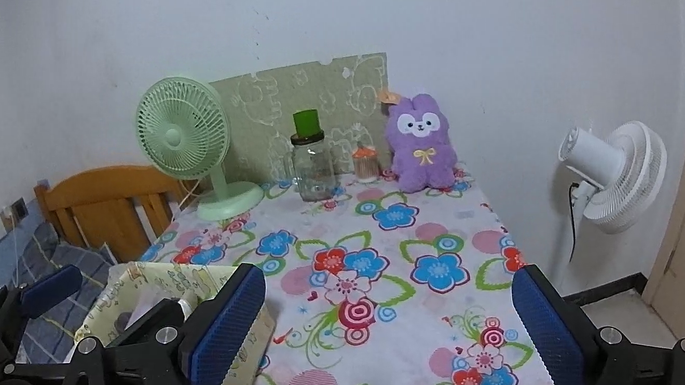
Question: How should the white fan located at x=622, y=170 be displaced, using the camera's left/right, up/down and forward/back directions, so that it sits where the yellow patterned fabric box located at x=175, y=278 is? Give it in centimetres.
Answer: Left by 81.0 centimetres; down by 14.3 centimetres; back by 27.3 centimetres

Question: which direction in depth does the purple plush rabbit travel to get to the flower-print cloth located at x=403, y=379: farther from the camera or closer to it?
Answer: Closer

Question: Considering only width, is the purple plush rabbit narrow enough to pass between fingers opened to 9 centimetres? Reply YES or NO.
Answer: NO

